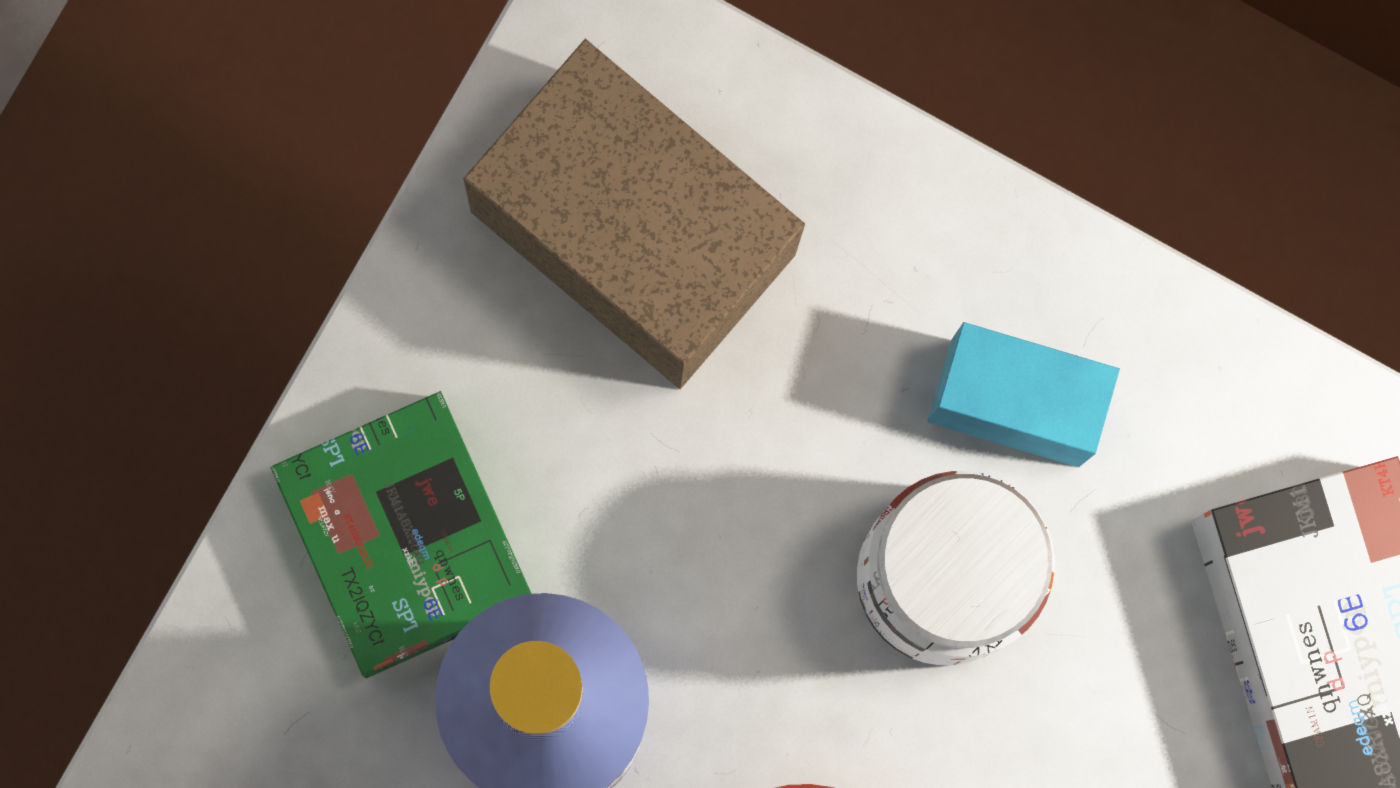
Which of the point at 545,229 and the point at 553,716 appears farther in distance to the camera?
the point at 545,229

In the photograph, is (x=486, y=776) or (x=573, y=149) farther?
(x=573, y=149)

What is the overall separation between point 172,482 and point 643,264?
968 millimetres

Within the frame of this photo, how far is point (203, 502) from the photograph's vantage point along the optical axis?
240.8 centimetres

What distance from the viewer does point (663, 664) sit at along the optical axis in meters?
1.563

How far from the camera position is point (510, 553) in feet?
5.053

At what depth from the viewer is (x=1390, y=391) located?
1.583m

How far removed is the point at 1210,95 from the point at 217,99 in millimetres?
626

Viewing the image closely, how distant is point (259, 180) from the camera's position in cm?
243.3

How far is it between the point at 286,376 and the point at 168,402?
0.075 meters

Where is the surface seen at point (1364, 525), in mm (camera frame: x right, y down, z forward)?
(261, 52, 1522)

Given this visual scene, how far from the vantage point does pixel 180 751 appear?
1555 millimetres

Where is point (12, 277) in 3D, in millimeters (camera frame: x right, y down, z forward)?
(-429, -73, 2422)

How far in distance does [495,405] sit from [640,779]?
162 mm

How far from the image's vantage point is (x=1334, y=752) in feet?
4.960

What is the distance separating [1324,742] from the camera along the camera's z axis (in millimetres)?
1512

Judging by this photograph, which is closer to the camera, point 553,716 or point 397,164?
point 553,716

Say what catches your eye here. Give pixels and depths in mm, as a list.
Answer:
- jar (955, 568): 1472 mm
- bottle (542, 696): 1260 mm
